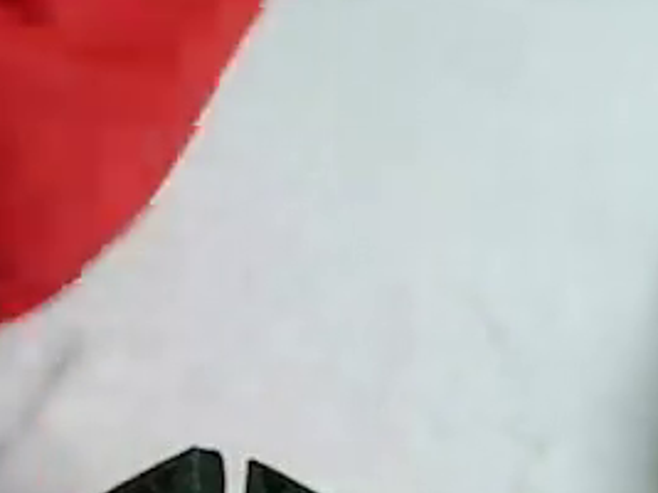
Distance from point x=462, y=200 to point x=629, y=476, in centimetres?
7.4 centimetres

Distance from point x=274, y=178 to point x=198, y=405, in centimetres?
6.3 centimetres

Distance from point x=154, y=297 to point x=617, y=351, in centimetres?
9.9 centimetres

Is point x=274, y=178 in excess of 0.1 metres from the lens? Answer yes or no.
Yes

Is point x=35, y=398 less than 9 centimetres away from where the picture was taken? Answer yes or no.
No

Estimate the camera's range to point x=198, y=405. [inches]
8.1 inches

